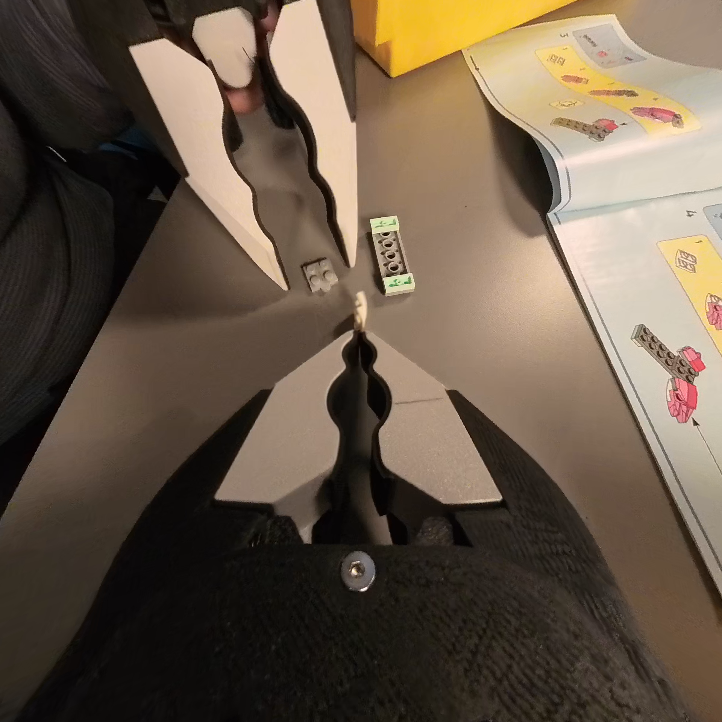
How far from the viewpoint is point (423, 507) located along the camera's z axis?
0.066m

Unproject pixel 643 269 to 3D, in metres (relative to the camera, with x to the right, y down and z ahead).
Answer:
(0.155, -0.050, 0.167)

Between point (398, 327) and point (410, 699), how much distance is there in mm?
139

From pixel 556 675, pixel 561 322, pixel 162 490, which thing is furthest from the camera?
pixel 561 322

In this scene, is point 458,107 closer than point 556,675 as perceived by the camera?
No

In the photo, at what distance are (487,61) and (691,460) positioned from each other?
29.3cm

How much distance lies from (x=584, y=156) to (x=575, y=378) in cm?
12.2

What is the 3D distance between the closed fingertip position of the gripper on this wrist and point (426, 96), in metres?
0.198

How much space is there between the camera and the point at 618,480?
0.134 m

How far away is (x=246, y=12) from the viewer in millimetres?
122

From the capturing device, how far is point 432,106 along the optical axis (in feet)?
0.714

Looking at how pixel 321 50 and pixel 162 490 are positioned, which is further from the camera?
pixel 321 50

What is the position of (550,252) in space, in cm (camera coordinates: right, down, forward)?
(10.9, -6.2, 17.4)

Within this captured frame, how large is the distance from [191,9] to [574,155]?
0.617 ft

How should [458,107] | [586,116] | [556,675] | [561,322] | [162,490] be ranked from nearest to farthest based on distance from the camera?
[556,675] → [162,490] → [561,322] → [586,116] → [458,107]

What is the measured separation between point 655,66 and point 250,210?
294 millimetres

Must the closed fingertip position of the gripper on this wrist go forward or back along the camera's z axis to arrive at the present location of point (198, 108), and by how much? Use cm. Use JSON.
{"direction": "back", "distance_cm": 3.3}

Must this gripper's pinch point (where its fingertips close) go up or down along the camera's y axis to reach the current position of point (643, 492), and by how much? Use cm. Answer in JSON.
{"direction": "down", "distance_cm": 7.1}

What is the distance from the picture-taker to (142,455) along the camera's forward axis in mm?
145

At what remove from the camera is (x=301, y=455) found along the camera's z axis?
0.075 m

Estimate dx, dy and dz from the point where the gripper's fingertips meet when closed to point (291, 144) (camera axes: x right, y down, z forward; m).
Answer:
(-0.048, -0.137, 0.058)

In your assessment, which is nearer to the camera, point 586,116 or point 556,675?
point 556,675

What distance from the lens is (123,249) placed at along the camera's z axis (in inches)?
12.11

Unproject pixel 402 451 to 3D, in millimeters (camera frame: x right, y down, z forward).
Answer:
(10, 23, 76)

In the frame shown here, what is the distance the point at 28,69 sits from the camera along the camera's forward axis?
0.702ft

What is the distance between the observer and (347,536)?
13.1cm

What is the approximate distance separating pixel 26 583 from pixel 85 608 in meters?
0.030
